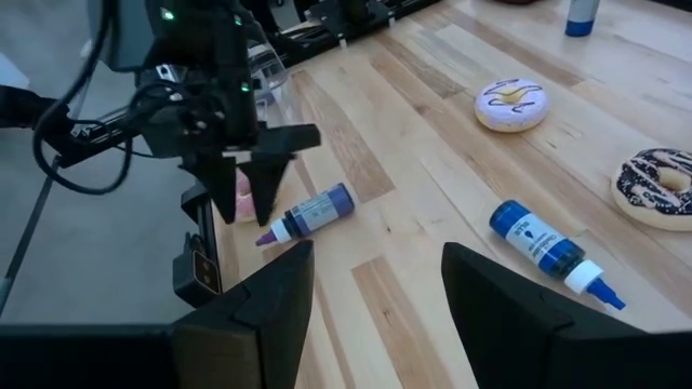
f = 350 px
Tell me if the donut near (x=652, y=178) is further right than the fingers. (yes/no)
Yes
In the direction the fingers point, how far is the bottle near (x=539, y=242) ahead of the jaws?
6.8 inches
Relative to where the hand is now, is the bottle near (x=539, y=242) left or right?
Right
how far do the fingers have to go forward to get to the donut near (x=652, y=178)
8.1 inches
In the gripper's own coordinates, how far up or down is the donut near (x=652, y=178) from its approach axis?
1.6 inches down
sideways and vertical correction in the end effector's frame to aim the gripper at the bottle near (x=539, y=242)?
6.1 inches right / 3.4 inches down
